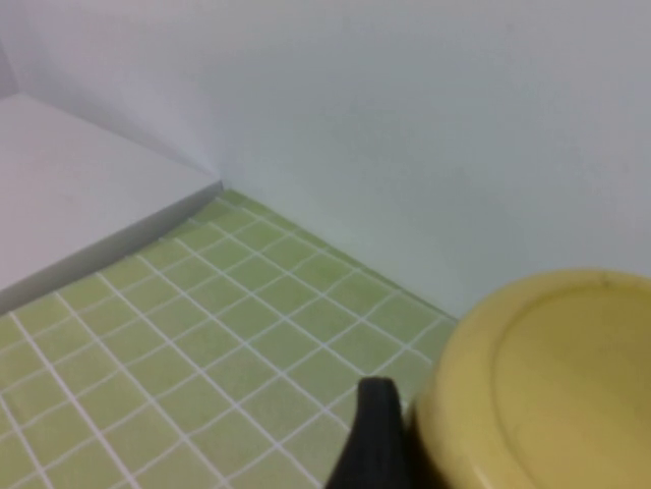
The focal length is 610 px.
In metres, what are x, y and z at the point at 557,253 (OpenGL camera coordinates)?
(0.138, -0.001, -0.355)

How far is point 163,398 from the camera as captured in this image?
0.406 metres

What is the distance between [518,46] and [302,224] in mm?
277

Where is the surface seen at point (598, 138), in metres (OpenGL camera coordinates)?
(0.138, 0.056, -0.305)

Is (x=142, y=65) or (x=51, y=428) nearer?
(x=51, y=428)

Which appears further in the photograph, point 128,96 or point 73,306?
point 128,96

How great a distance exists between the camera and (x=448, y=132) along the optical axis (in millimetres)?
375

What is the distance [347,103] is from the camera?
43.3 centimetres

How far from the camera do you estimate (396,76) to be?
15.23 inches

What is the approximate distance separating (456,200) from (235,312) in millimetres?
188

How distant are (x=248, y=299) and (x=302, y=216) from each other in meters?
0.101

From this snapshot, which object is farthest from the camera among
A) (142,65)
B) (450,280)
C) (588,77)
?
(142,65)

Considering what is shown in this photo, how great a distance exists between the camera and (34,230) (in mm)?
590

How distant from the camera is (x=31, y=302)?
52.2 cm

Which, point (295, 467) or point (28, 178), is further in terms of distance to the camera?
point (28, 178)

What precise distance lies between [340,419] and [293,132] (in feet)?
0.774

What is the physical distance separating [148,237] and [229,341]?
0.635ft

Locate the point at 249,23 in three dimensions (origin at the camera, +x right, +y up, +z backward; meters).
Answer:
(-0.052, 0.175, -0.474)

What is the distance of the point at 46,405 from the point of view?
41.3 cm

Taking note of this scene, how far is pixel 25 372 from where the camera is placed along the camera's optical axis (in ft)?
1.450

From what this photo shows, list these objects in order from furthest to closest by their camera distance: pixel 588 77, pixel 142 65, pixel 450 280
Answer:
pixel 142 65 → pixel 450 280 → pixel 588 77

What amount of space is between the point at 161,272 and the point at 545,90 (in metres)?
0.344

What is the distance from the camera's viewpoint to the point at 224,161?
0.607m
